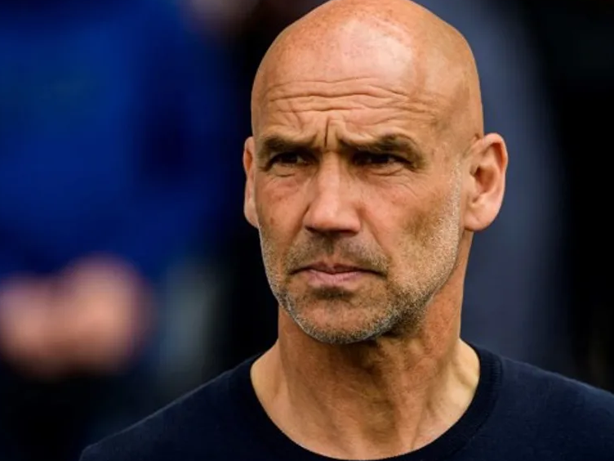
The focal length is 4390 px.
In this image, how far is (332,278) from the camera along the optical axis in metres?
6.86

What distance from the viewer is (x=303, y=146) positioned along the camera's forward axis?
6.94 metres

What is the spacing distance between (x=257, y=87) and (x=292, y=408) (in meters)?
0.56

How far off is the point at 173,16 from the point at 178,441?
6.02 m

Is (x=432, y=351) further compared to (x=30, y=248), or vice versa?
(x=30, y=248)

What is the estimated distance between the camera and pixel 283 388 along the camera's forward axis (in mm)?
7409

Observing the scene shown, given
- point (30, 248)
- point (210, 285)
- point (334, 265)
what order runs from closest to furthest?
point (334, 265) < point (30, 248) < point (210, 285)

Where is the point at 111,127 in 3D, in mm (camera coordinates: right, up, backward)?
(-566, 297, -12713)

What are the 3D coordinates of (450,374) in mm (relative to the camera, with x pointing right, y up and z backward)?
(243, -244, -7446)

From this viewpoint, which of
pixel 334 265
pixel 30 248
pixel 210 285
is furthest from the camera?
pixel 210 285

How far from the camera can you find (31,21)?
12.9 metres

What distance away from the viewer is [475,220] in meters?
7.27

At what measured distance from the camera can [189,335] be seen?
50.5 feet

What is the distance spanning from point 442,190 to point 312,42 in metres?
0.32

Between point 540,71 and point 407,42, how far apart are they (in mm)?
7632

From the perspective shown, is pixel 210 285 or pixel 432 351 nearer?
pixel 432 351

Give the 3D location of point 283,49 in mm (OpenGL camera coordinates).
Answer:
(-38, 293, -7115)

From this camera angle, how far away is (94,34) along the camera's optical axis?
12922 millimetres

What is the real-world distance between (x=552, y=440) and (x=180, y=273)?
7430 mm

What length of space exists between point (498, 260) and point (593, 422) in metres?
6.00

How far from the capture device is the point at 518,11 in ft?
48.4

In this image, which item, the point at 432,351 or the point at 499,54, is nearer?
the point at 432,351

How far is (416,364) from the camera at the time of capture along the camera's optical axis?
7314 mm
